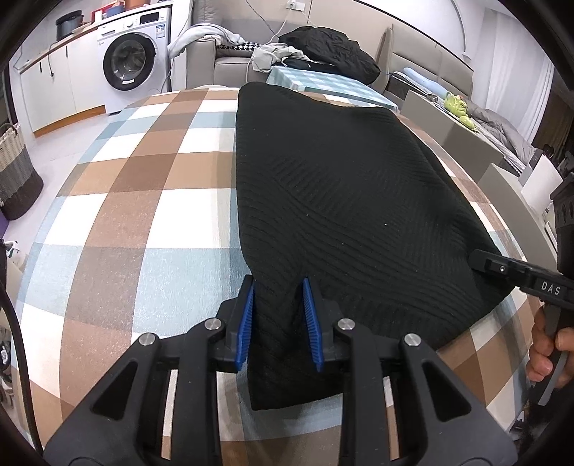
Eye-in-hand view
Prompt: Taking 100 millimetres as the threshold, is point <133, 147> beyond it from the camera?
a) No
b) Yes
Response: b) Yes

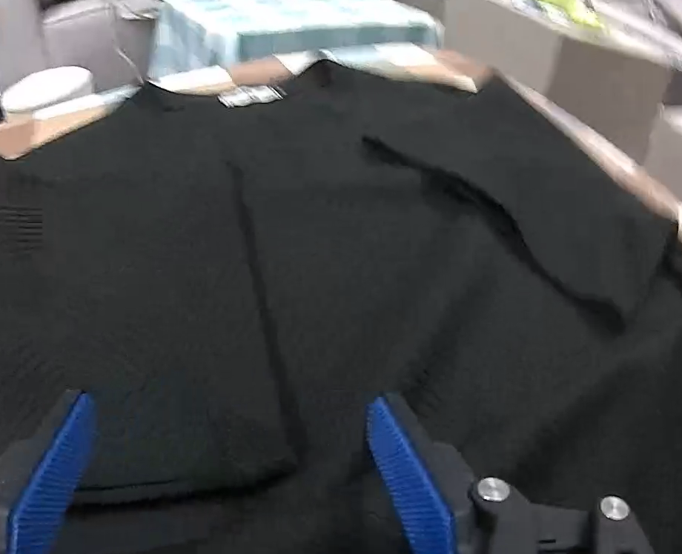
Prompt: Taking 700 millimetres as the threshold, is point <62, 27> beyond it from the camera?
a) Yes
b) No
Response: a) Yes

